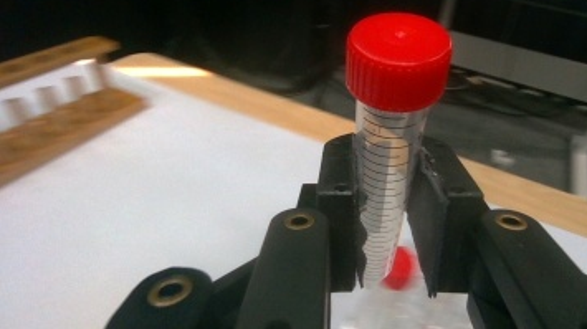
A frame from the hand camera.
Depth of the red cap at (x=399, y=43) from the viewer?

approx. 5.8 cm

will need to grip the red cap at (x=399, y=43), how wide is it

approx. 1.6 cm

